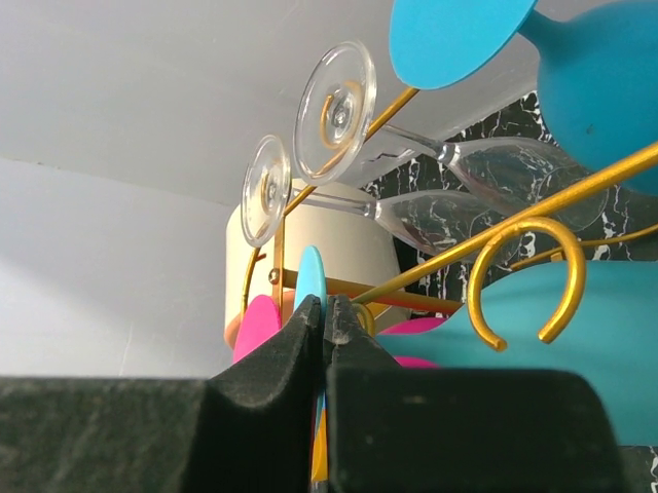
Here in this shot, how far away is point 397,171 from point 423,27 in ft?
1.907

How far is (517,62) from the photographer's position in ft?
1.631

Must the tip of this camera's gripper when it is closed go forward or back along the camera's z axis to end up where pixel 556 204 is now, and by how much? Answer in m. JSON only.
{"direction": "back", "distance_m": 0.043}

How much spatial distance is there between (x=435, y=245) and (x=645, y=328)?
0.541 feet

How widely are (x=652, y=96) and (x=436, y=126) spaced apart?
1.563 feet

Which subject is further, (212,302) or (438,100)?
(212,302)

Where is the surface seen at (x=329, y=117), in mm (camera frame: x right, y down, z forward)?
(1, -64, 222)

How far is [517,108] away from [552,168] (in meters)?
0.301

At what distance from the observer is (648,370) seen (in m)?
0.164

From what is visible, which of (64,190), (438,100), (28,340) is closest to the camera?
(438,100)

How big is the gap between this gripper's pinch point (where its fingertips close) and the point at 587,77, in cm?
14.0

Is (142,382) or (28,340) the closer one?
(142,382)

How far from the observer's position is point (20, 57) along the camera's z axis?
1.825 ft

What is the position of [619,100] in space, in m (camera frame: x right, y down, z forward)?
(0.118, -0.059, 0.175)

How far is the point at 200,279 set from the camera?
0.902 metres

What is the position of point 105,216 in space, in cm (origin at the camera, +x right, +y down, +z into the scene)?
(-41.4, -5.6, 84.2)

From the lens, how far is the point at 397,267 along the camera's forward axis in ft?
1.999

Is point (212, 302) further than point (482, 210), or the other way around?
point (212, 302)

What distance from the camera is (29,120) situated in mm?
685

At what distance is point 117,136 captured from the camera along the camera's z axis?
72.0 centimetres

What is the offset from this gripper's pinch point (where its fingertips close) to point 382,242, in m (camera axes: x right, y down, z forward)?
(0.075, -0.024, 0.447)

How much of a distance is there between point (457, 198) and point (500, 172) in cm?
6.4

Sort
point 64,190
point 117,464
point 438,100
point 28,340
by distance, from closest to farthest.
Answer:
1. point 117,464
2. point 438,100
3. point 28,340
4. point 64,190

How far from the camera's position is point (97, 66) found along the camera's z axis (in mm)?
567

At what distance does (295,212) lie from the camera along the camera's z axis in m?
0.553

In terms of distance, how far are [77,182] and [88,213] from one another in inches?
2.41

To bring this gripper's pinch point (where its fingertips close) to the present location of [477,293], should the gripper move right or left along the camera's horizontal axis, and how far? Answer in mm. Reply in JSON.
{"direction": "right", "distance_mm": 42}
